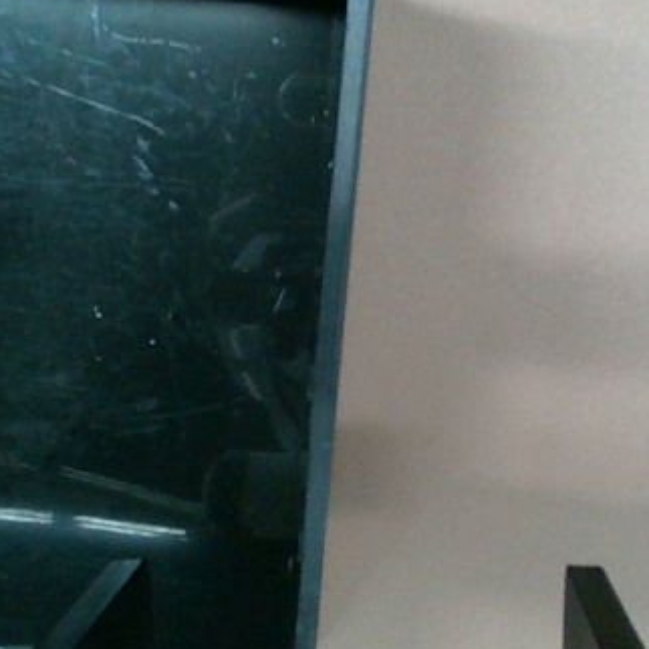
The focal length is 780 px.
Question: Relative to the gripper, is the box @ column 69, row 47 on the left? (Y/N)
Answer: Y

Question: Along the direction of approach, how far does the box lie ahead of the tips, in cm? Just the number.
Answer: 6.0

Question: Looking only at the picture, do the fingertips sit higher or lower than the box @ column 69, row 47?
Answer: lower

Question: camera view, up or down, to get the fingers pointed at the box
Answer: up

